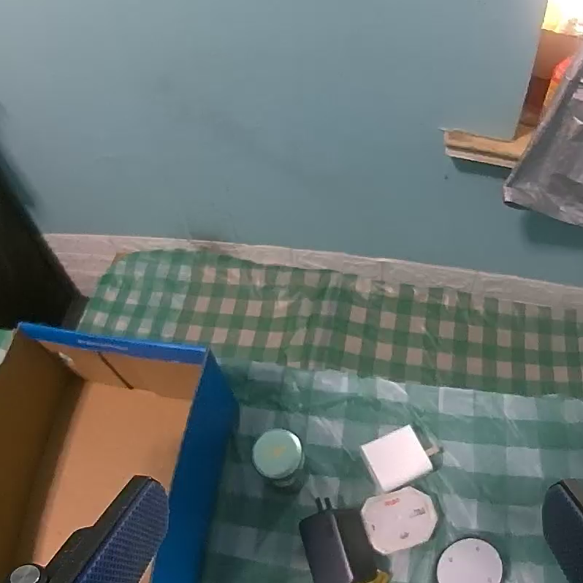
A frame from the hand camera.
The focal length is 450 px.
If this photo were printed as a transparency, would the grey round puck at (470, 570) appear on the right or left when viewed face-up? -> right
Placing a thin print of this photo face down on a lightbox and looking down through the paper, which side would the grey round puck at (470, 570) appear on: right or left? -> left
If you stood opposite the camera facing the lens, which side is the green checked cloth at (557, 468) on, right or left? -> left
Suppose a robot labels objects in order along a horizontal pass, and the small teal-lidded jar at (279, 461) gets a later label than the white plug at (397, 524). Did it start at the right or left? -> right
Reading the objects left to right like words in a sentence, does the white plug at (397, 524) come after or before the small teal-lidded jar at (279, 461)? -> after
